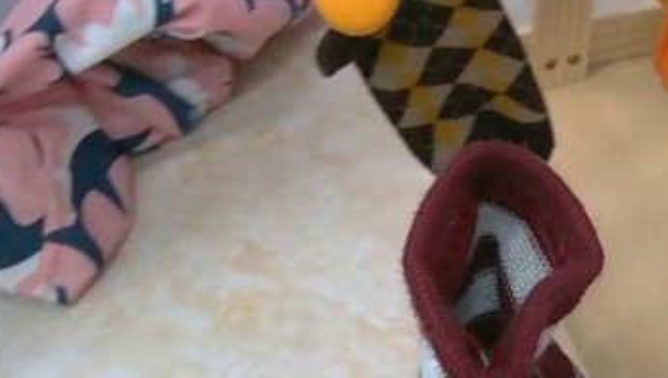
depth check: the spot at (244,112) vs the spot at (43,363), which is farther Answer: The spot at (244,112).
Check whether the spot at (150,73) lies at a greater depth than the spot at (4,367). True or false? Answer: True.
I'd like the distance from the camera to the spot at (171,306). Use m. Answer: 0.599 m.
Between the spot at (244,112) and the spot at (43,363), how far is it in m? Answer: 0.259 m.
I'd like the distance from the camera to the spot at (173,240). Use m. Answer: 0.641 m.
Along the viewing direction, how far away is the spot at (277,246) in m? Answer: 0.621 m.
How far would I have to move to get from the spot at (4,367) to the spot at (150,73) in a straight line in m? Answer: 0.238 m.
